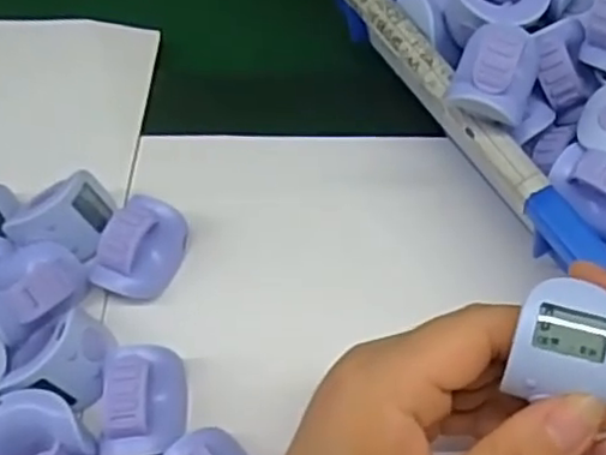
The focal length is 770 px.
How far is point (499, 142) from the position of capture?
0.916 ft

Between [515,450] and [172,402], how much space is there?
0.16m

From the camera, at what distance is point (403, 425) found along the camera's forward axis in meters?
0.21

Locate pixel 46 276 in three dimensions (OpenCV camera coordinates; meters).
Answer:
(-0.095, 0.019, 0.324)

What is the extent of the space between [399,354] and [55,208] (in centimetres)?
17.9

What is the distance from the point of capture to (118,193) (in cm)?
36.8

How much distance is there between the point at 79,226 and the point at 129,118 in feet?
0.23

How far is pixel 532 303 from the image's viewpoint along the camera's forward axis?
8.20 inches

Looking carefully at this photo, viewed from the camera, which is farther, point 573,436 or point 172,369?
point 172,369

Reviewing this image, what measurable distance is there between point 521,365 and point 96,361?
0.18 metres

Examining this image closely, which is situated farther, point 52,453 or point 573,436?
point 52,453

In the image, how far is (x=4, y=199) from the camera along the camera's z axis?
1.177ft

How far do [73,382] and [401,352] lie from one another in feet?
0.49

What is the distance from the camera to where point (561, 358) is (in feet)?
0.67

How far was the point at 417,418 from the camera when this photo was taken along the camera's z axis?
21.5cm

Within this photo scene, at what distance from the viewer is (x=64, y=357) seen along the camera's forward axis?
0.31 m

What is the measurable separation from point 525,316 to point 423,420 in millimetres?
42

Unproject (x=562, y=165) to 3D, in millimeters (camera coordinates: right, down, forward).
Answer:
(99, -24, 278)

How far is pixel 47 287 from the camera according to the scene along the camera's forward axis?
0.32 meters

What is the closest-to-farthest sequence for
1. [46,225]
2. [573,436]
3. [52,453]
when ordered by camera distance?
[573,436]
[52,453]
[46,225]

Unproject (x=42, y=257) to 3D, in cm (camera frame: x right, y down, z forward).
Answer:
(-10.0, 1.2, 33.7)

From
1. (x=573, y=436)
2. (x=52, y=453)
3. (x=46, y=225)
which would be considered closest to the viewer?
(x=573, y=436)
